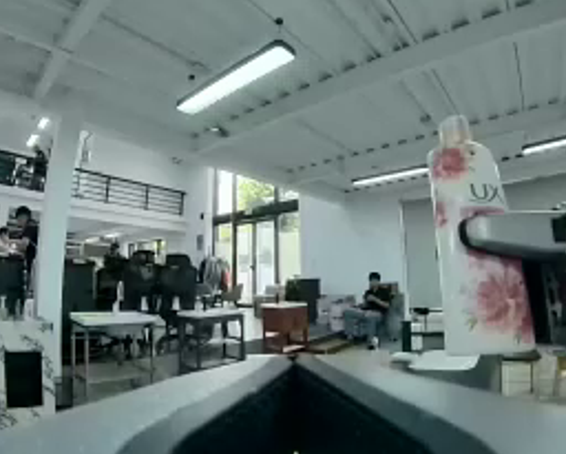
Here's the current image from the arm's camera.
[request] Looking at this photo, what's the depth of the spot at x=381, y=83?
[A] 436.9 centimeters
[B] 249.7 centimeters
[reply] B
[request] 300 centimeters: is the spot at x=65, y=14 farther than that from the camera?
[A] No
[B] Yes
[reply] A
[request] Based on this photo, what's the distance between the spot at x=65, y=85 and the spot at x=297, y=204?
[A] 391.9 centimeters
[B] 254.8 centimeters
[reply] A
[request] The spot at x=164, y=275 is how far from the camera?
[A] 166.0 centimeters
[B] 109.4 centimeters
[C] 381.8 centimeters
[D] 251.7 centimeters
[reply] C
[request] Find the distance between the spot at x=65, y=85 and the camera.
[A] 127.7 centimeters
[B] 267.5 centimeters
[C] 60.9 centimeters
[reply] B
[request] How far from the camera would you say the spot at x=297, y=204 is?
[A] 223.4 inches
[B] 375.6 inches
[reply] A
